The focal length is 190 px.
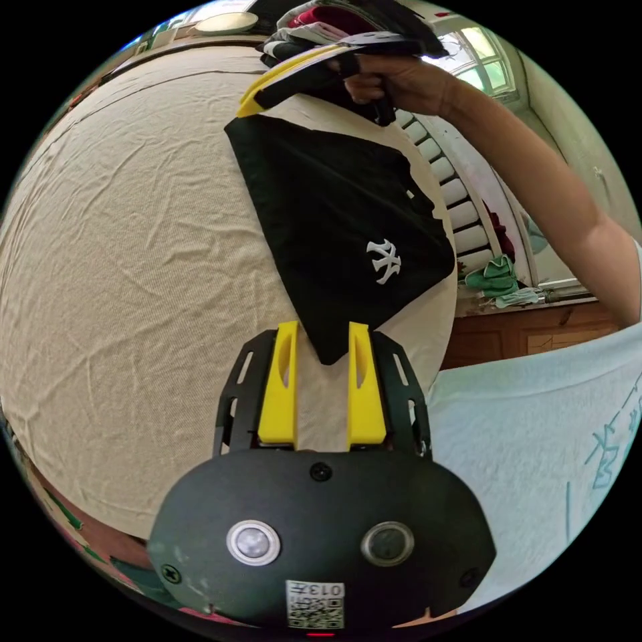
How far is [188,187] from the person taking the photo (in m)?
0.134

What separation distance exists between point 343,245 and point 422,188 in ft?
1.302

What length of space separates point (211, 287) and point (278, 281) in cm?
6.6

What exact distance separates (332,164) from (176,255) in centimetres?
23.9

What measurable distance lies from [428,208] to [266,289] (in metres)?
0.383

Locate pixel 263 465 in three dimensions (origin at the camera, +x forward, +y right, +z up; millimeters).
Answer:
(46, -18, -42)

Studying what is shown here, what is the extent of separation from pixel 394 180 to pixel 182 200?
0.354m

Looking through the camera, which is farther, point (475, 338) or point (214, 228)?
point (475, 338)

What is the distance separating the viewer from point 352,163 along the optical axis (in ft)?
0.763

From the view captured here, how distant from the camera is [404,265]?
0.263 m

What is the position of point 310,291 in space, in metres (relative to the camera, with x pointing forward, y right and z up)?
(0.191, -0.013, 0.036)

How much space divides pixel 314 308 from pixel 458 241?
3.380ft

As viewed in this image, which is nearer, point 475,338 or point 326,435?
point 326,435

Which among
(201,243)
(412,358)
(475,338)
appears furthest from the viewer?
(475,338)

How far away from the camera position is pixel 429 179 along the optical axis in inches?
16.65

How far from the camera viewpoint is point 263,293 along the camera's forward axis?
17.6cm

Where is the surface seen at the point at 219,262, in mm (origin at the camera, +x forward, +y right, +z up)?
(155, -97, 60)

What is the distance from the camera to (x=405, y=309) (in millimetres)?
288

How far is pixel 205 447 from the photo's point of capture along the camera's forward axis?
135 millimetres

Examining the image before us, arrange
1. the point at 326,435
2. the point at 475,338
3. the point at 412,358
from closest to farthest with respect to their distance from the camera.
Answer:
1. the point at 326,435
2. the point at 412,358
3. the point at 475,338

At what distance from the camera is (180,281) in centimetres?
13.6

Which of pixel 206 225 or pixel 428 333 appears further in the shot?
pixel 428 333

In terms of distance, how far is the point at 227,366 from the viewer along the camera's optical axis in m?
0.155
